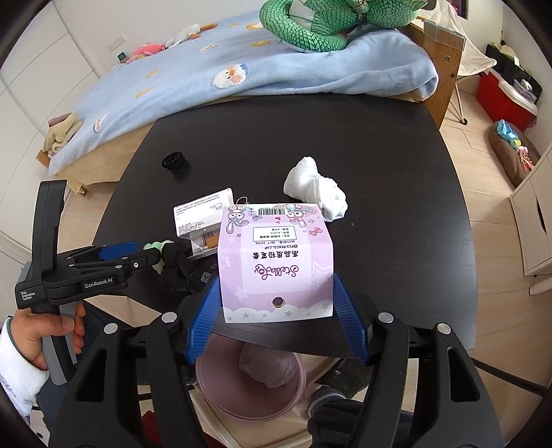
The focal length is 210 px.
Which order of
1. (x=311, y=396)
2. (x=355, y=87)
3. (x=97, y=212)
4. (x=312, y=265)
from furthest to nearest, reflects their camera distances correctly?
(x=97, y=212)
(x=311, y=396)
(x=355, y=87)
(x=312, y=265)

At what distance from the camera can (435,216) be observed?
190 mm

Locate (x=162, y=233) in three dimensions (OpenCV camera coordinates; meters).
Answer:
(-0.154, 0.014, 0.259)

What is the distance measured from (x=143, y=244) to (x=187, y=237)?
4.06 inches

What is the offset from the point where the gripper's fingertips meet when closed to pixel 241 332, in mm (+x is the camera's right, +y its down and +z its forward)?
(-34, 70, 56)

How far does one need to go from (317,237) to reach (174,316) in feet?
0.273

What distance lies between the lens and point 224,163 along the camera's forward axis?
0.950 ft

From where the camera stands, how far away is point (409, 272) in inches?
6.88

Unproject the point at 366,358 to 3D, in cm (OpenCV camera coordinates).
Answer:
(3.3, 5.0, 6.1)

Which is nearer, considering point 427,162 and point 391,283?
point 391,283

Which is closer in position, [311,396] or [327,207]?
[327,207]

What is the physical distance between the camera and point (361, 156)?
0.807ft

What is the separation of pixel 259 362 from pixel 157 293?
15.07 inches

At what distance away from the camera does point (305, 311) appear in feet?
0.378

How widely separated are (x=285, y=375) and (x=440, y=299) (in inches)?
17.49

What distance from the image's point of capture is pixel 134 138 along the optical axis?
50.2 centimetres

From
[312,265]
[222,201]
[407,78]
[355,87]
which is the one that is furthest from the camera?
[355,87]

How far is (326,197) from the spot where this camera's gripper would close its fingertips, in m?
0.098

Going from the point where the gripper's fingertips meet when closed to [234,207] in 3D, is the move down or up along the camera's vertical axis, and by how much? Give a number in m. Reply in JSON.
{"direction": "up", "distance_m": 0.047}

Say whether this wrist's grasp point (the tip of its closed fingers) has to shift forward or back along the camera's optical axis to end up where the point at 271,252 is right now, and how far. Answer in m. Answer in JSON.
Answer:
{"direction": "back", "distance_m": 0.020}

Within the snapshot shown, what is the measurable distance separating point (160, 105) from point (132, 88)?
20.69 inches

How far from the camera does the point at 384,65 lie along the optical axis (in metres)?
0.261

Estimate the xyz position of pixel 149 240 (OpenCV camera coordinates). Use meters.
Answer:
(-0.177, 0.023, 0.260)

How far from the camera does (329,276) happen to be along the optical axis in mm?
114

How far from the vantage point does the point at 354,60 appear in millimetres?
287

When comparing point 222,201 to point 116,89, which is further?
point 116,89

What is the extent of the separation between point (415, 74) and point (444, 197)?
0.703 feet
